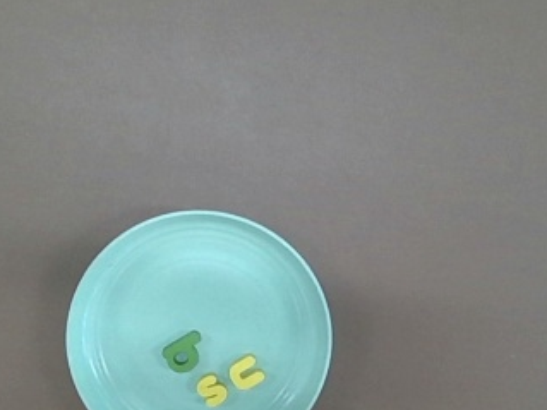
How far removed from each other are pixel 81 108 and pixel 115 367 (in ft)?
0.651

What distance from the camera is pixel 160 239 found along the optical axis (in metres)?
0.496

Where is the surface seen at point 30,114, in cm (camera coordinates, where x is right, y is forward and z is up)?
(-18.2, 49.5, 6.7)

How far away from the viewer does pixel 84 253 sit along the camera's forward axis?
0.501 m

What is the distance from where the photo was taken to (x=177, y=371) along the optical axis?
50.3 cm

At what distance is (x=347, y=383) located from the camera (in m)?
0.521

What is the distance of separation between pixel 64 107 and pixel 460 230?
0.315m

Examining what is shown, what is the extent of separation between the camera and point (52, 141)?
0.497 metres

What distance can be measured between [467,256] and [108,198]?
0.919 ft

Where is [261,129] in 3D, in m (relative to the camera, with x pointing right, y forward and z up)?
(-0.010, 0.509, 0.055)

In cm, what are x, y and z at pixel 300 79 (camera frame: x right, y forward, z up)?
(1.9, 51.0, 9.1)

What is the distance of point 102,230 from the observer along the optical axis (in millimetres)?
502

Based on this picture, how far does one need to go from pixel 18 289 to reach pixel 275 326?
0.202 m

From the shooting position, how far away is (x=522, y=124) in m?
0.524

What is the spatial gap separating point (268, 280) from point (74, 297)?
0.478 ft

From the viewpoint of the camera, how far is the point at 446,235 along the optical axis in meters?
0.523

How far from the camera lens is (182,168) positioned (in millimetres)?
505

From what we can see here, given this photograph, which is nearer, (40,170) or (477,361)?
(40,170)

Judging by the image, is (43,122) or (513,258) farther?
(513,258)

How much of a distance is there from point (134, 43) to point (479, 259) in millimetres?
309
